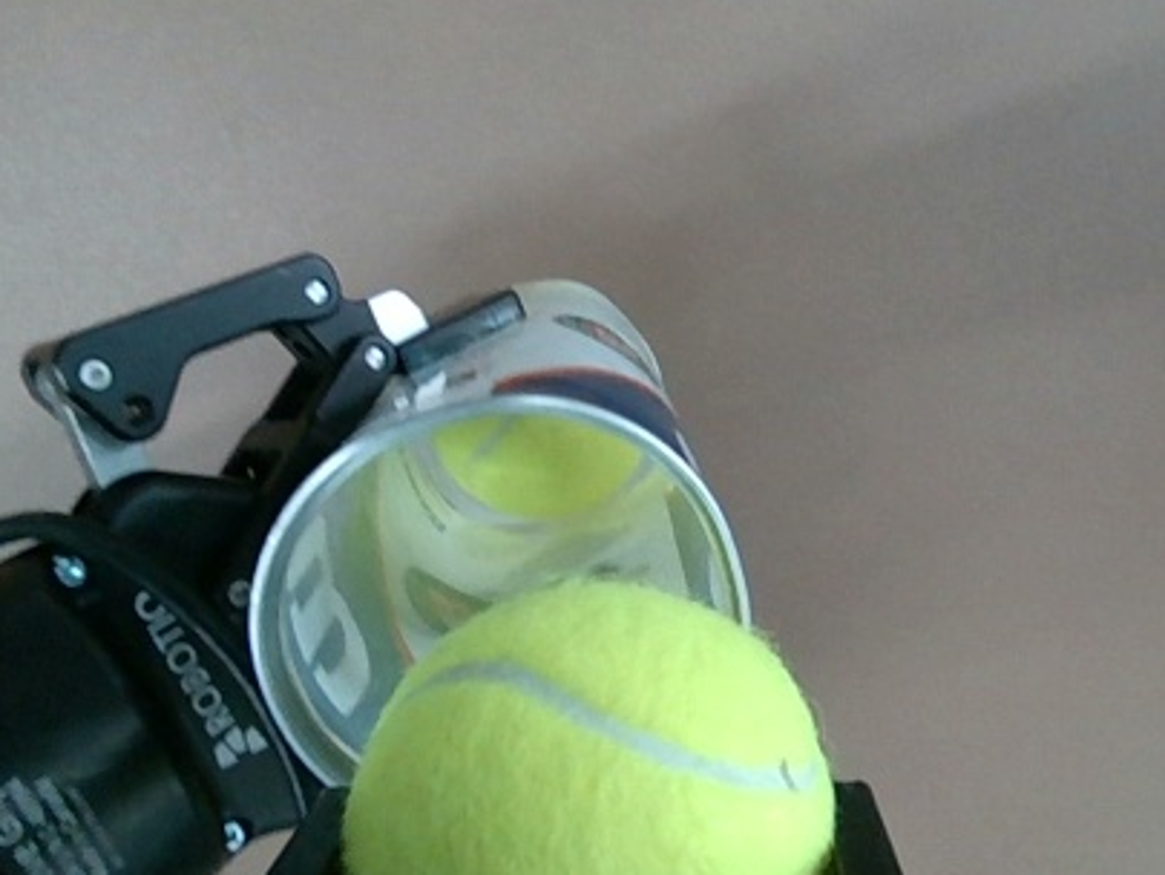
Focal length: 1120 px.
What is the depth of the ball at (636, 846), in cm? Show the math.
True size ≈ 5.9 cm
Edge pixels: (346, 846), (829, 846)
Size in the image = 829 − 346 = 483 px
Depth = focal length × true size ÷ size in the image = 1120 × 5.9 ÷ 483 = 13.7 cm
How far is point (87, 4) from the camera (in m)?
0.393
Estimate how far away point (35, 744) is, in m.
0.182
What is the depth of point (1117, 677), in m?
0.457
